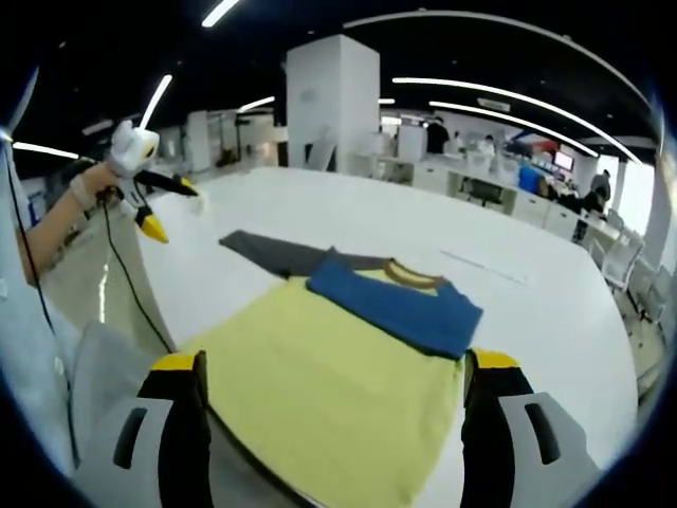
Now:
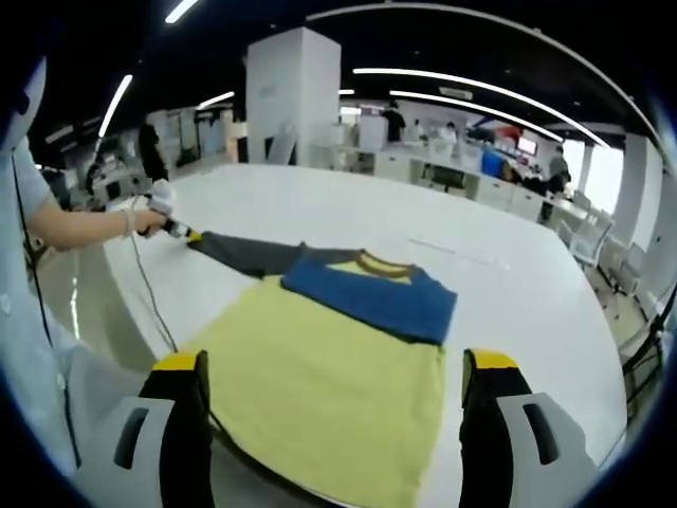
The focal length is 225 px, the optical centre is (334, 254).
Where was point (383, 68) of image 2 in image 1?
[422, 78]
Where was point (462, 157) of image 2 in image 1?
[500, 171]
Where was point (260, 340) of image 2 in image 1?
[278, 337]
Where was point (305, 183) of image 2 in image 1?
[339, 189]
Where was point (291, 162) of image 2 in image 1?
[329, 169]
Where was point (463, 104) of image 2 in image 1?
[501, 116]
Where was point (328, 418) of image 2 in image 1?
[331, 422]
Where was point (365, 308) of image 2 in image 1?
[387, 316]
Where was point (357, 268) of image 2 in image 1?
[384, 276]
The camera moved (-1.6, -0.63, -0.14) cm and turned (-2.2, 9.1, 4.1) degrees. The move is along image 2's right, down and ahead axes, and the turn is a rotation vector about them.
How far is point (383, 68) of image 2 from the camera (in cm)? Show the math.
Same point in image 1: (422, 78)
Lens distortion: too large to triangulate
Estimated depth ~ 361.2 cm
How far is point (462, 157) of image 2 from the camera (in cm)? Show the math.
Same point in image 1: (500, 171)
Lens distortion: too large to triangulate
Estimated depth ~ 195.8 cm
